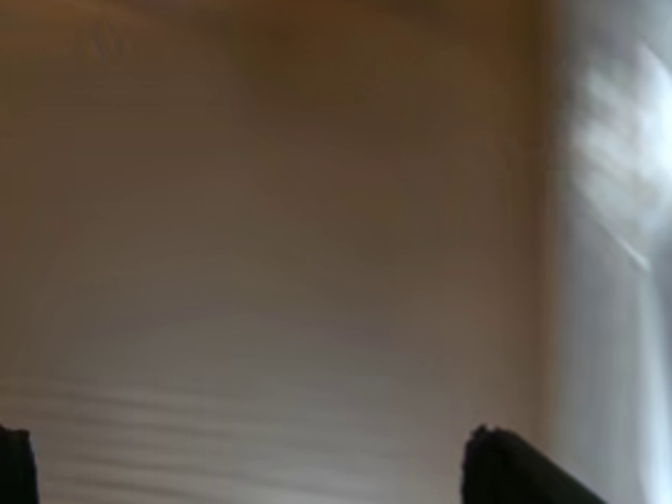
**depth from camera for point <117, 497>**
The depth is 28.2 centimeters.

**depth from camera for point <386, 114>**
The depth is 27.5 centimeters.

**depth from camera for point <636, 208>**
The depth is 28.1 centimeters.

